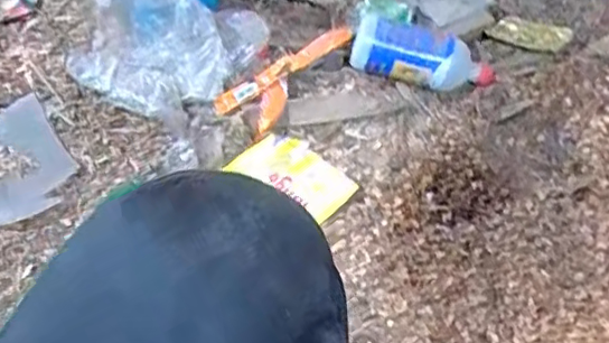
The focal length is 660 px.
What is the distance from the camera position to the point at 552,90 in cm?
86.3

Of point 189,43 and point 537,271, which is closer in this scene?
point 537,271

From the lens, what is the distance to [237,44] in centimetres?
94.1

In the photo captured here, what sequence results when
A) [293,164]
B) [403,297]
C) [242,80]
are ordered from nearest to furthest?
[403,297] → [293,164] → [242,80]

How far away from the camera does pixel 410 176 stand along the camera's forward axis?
2.642 ft

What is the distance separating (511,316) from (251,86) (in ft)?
1.47

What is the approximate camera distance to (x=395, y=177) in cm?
80.8

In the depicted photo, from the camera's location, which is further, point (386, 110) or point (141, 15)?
point (141, 15)

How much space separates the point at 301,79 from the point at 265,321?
0.68 m

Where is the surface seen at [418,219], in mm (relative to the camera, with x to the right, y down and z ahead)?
(133, 56, 770)

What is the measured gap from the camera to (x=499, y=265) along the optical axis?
29.17 inches

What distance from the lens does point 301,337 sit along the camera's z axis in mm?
263

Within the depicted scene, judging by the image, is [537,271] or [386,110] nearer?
[537,271]

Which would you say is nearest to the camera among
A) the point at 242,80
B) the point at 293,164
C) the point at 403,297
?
the point at 403,297

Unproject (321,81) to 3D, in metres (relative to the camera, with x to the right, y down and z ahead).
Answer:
(0.024, -0.125, 0.909)

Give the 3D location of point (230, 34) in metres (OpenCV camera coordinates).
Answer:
(-0.107, -0.198, 0.946)

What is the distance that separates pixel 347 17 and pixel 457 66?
0.648 ft

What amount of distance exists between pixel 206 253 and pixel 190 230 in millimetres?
11

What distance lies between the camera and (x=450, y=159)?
818mm

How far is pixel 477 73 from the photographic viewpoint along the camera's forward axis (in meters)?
0.87

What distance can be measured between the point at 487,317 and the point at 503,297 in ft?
0.10

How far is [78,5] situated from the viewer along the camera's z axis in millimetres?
1092

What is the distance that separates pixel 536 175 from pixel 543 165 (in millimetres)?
17
